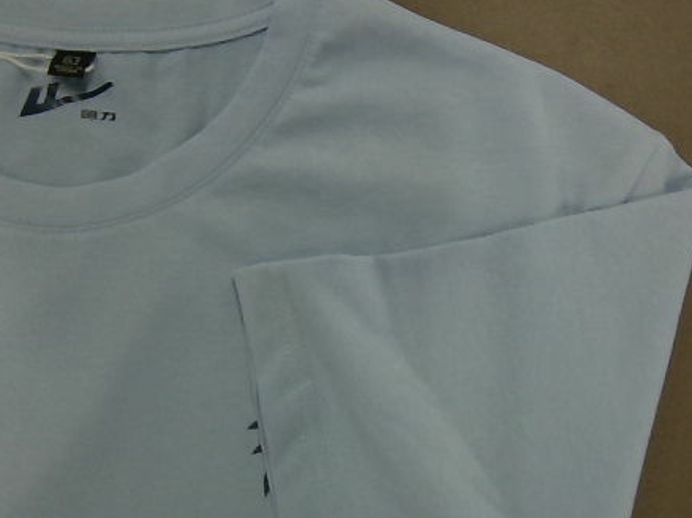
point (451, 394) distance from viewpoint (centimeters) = 27.2
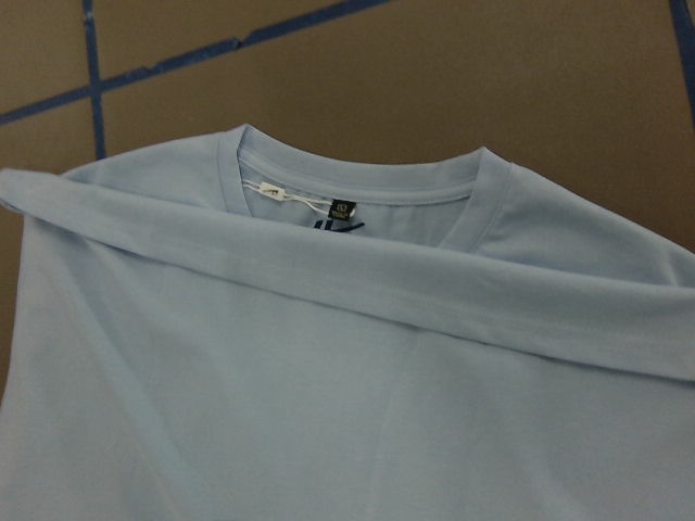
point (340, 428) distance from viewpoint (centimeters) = 31.0
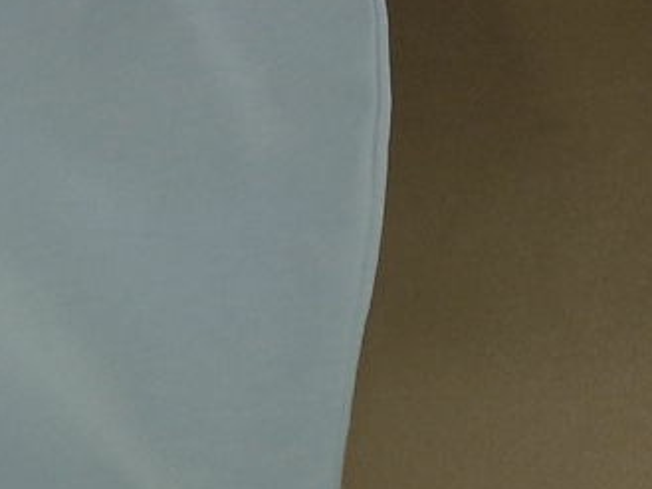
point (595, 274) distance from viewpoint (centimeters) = 30.3
